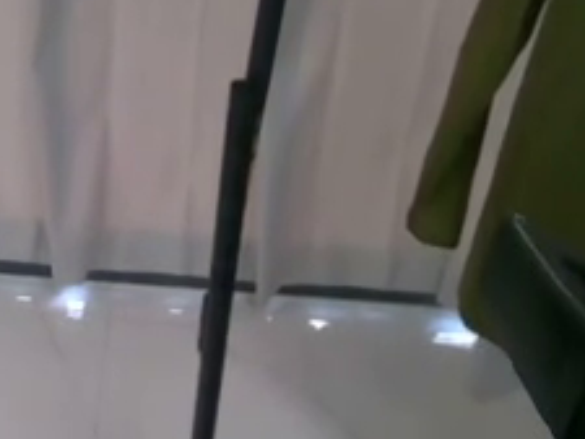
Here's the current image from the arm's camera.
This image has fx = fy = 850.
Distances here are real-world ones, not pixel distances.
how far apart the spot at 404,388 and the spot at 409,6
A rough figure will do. The vector from the spot at 404,388 to the spot at 409,6 has a length of 0.7m.
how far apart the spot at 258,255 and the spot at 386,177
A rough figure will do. The vector from the spot at 258,255 to the spot at 386,177 has a length of 0.3m.
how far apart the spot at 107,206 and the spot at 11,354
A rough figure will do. The vector from the spot at 107,206 to the spot at 11,354 has a length of 0.4m.
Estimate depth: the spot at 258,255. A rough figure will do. The range from the camera to the spot at 258,255 is 1.7m.
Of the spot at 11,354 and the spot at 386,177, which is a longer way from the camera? For the spot at 11,354 versus the spot at 386,177, the deeper object is the spot at 386,177.
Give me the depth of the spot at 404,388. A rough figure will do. The camera is separated from the spot at 404,388 by 1.6m.
